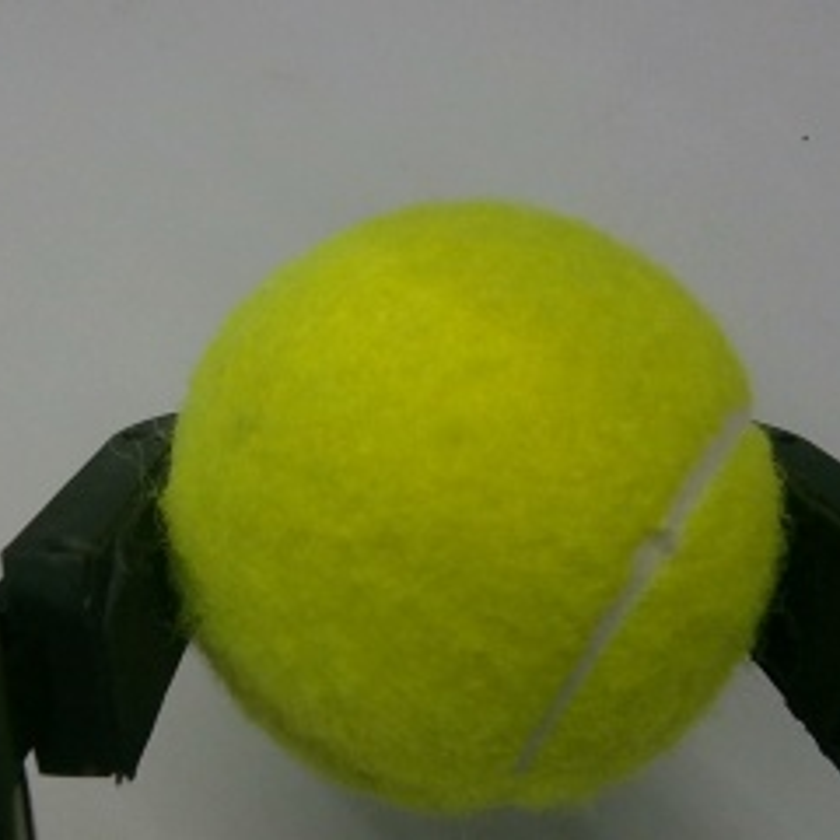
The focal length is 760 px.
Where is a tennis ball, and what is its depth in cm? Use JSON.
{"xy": [474, 491], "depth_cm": 6.3}
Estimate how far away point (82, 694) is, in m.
0.07
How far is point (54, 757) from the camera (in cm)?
7.1
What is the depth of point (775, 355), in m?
0.17
